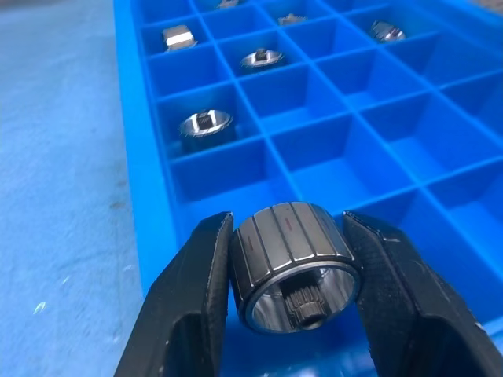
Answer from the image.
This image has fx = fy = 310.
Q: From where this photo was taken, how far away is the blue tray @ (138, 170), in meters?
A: 0.122 meters
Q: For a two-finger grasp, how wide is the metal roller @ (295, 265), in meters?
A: 0.032 meters
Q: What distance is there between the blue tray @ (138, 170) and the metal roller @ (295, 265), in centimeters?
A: 7.7 centimeters
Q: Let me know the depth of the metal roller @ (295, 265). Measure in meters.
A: 0.076 meters
